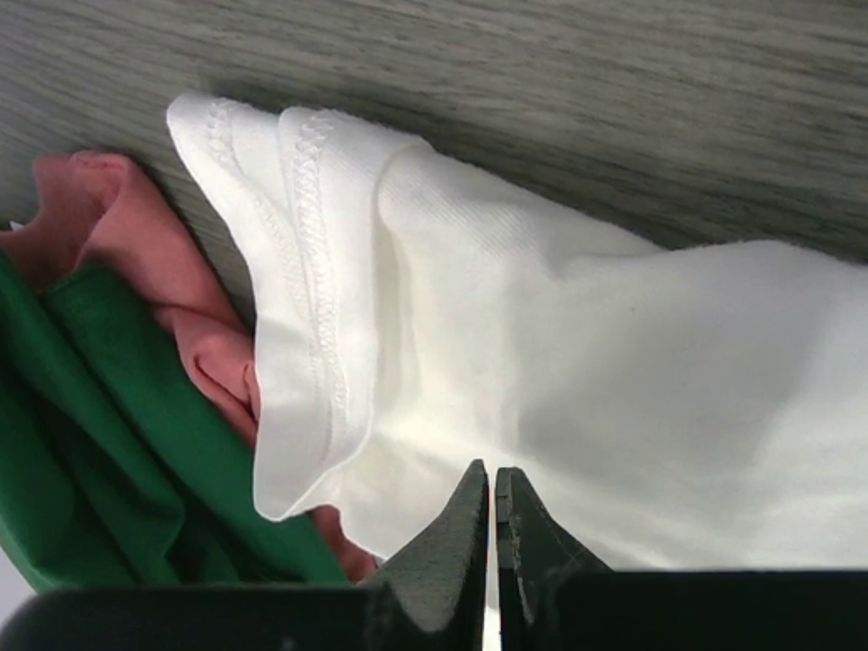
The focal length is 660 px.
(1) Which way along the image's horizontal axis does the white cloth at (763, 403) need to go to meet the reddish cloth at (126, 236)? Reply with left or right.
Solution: left
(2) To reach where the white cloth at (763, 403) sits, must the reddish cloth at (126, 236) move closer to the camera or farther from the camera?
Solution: closer
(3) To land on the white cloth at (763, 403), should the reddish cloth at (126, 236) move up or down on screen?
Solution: down
